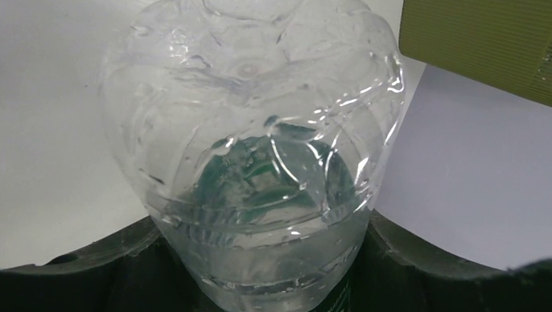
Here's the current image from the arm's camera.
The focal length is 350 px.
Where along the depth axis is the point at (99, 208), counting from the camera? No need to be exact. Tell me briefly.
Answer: Maybe 26 centimeters.
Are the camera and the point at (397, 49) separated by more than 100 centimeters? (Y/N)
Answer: N.
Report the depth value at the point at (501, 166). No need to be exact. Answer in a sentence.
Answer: Its depth is about 69 centimeters.
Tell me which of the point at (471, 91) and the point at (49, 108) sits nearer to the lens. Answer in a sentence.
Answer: The point at (49, 108) sits closer.
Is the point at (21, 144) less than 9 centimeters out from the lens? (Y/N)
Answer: N.
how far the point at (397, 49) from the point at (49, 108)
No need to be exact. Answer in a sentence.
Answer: The distance is about 51 centimeters.
